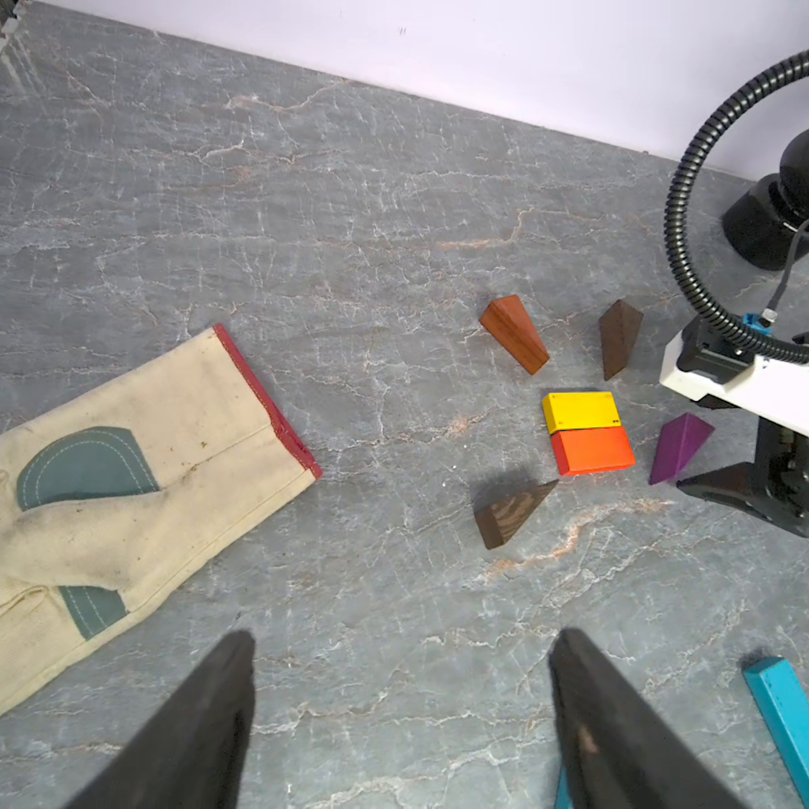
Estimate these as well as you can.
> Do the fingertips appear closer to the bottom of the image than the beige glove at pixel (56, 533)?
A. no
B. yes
B
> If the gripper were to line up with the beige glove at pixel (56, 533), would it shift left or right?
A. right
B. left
B
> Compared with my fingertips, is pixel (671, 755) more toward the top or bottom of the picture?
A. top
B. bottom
B
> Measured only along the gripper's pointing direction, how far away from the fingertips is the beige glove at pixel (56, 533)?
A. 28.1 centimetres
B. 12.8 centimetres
B
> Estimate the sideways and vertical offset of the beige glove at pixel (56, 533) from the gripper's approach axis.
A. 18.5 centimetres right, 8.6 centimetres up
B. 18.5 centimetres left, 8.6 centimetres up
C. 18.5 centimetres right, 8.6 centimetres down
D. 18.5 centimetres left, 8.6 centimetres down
D
